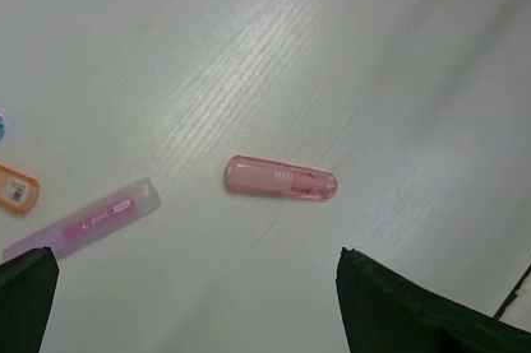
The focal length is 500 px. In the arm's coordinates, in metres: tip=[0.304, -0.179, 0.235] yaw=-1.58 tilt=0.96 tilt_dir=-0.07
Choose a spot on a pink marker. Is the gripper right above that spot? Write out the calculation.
Pink marker: pixel (137, 200)
Going straight down, the gripper lands at: (177, 249)
Gap right in the picture ≈ -0.028 m
Gap up in the picture ≈ 0.036 m
Picture right, in the arm's axes = (cos(yaw), sin(yaw)) = (cos(-1.58), sin(-1.58)) = (-0.009, -1.000)
Picture up, in the arm's axes = (-sin(yaw), cos(yaw)) = (1.000, -0.009)
Move = gap right × picture right + gap up × picture up = -0.028 × (-0.009, -1.000) + 0.036 × (1.000, -0.009) = (0.036, 0.028) m
Target = tip + move = (0.304, -0.179) + (0.036, 0.028) = (0.340, -0.151) m
Distance to move = √(0.036² + 0.028²) = 0.046 m
Lined up (within 0.02 m)? 0.046 ≥ 0.02, so no
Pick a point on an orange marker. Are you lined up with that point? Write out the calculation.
Orange marker: pixel (12, 190)
Going straight down, the gripper lands at: (177, 249)
Gap right in the picture ≈ -0.115 m
Gap up in the picture ≈ 0.042 m
Picture right, in the arm's axes = (cos(yaw), sin(yaw)) = (cos(-1.58), sin(-1.58)) = (-0.009, -1.000)
Picture up, in the arm's axes = (-sin(yaw), cos(yaw)) = (1.000, -0.009)
Move = gap right × picture right + gap up × picture up = -0.115 × (-0.009, -1.000) + 0.042 × (1.000, -0.009) = (0.043, 0.115) m
Target = tip + move = (0.304, -0.179) + (0.043, 0.115) = (0.347, -0.064) m
Distance to move = √(0.043² + 0.115²) = 0.123 m
Lined up (within 0.02 m)? 0.123 ≥ 0.02, so no
